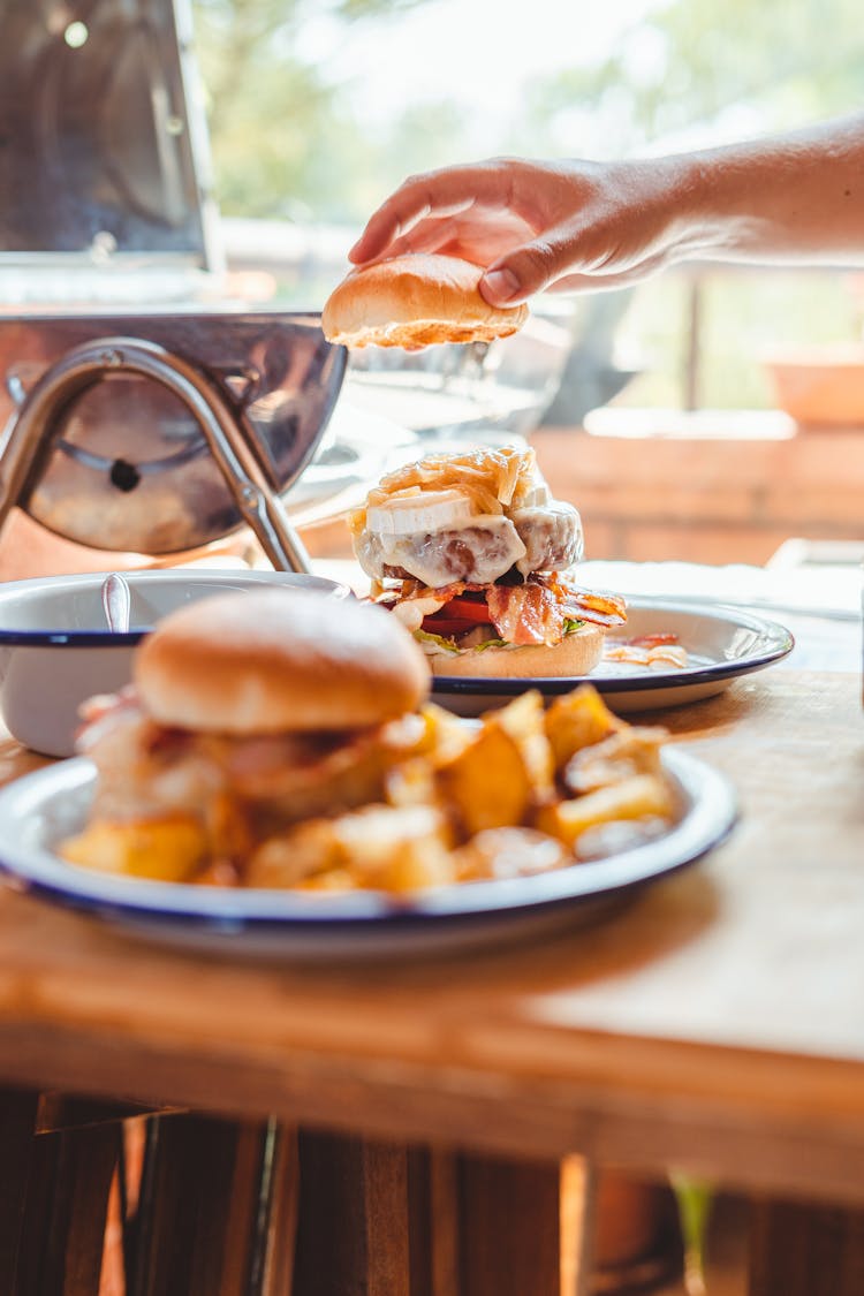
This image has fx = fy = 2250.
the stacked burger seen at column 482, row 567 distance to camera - 1076 mm.
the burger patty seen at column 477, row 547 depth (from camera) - 1078 mm.
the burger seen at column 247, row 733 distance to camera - 729 mm.
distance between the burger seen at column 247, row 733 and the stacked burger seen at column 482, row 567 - 363 mm.
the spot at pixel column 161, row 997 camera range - 705 mm.
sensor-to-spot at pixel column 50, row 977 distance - 718 mm.
